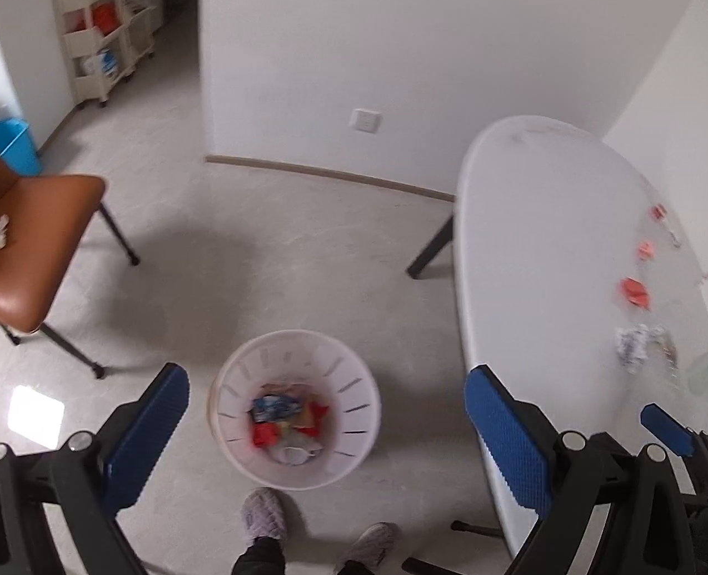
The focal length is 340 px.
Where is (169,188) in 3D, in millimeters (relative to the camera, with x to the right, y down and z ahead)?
(-765, -412, 1237)

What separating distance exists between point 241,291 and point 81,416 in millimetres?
713

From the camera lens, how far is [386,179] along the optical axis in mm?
1478

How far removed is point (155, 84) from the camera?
1557mm

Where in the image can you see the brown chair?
[26, 244]

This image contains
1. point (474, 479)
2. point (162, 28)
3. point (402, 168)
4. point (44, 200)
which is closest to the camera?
point (44, 200)

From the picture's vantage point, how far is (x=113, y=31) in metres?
1.134

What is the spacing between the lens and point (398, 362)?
3.704 feet

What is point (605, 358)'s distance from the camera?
386mm

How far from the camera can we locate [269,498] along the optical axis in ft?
2.643

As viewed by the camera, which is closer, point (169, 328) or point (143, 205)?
point (169, 328)

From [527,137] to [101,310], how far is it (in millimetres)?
1342

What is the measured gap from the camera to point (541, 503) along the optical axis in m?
0.067

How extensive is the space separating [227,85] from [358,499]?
57.57 inches

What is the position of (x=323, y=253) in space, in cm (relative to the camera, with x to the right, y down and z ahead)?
(-11.4, -12.8, 126.4)

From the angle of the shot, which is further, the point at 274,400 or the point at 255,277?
the point at 255,277

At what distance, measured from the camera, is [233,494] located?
0.814m

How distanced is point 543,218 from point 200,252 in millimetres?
1080
